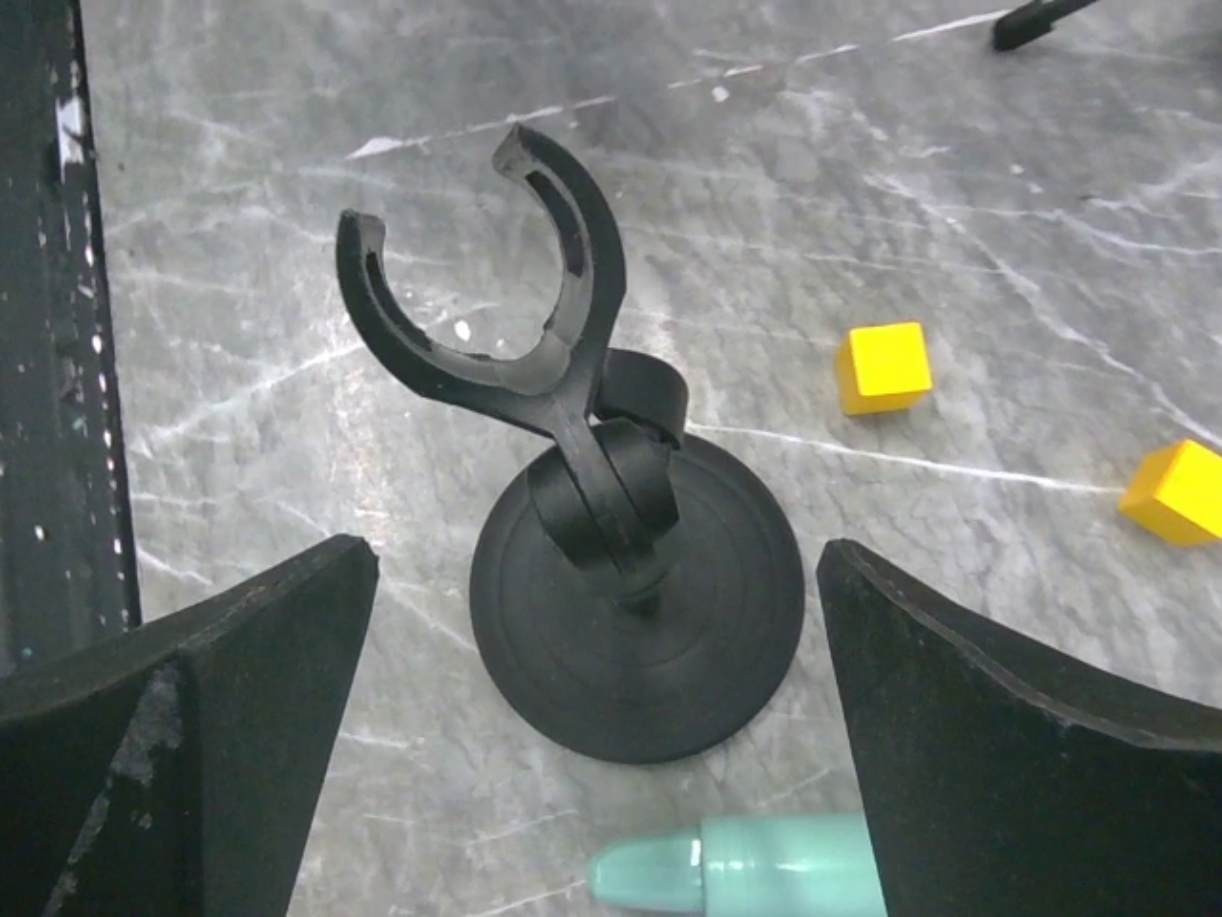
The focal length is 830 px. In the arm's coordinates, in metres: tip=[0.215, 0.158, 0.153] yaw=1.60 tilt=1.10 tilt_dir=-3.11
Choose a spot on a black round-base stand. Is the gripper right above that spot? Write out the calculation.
Black round-base stand: pixel (638, 568)
Where the gripper would land: (590, 558)
Error right in the image ~ 0.009 m
Error up in the image ~ -0.004 m
Image right, in the arm's axes = (cos(yaw), sin(yaw)) = (cos(1.60), sin(1.60)) = (-0.029, 1.000)
Image up, in the arm's axes = (-sin(yaw), cos(yaw)) = (-1.000, -0.029)
Move = error right * image right + error up * image up = 0.009 * (-0.029, 1.000) + (-0.004) * (-1.000, -0.029) = (0.004, 0.009) m
Target = tip + move = (0.215, 0.158) + (0.004, 0.009) = (0.219, 0.167) m
Distance to move = sqrt(0.004**2 + 0.009**2) = 0.010 m
Lined up (within 0.02 m)? 0.010 < 0.02, so yes
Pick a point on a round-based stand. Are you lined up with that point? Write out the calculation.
Round-based stand: pixel (638, 686)
Where the gripper would land: (590, 558)
Error right in the image ~ 0.008 m
Error up in the image ~ -0.028 m
Image right, in the arm's axes = (cos(yaw), sin(yaw)) = (cos(1.60), sin(1.60)) = (-0.029, 1.000)
Image up, in the arm's axes = (-sin(yaw), cos(yaw)) = (-1.000, -0.029)
Move = error right * image right + error up * image up = 0.008 * (-0.029, 1.000) + (-0.028) * (-1.000, -0.029) = (0.028, 0.009) m
Target = tip + move = (0.215, 0.158) + (0.028, 0.009) = (0.243, 0.167) m
Distance to move = sqrt(0.028**2 + 0.009**2) = 0.029 m
Lined up (within 0.02 m)? 0.029 >= 0.02, so no
